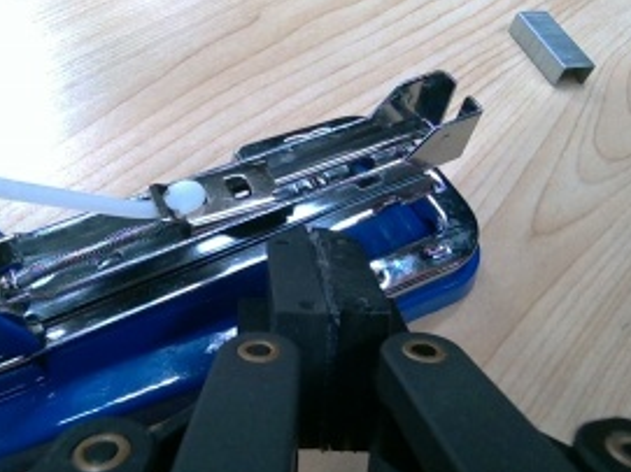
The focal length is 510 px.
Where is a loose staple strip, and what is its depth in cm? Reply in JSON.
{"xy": [552, 47], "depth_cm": 18.4}
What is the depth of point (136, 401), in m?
0.100
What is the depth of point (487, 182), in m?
0.153
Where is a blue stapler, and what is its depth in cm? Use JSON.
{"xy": [150, 324], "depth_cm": 10.1}
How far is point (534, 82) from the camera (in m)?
0.183
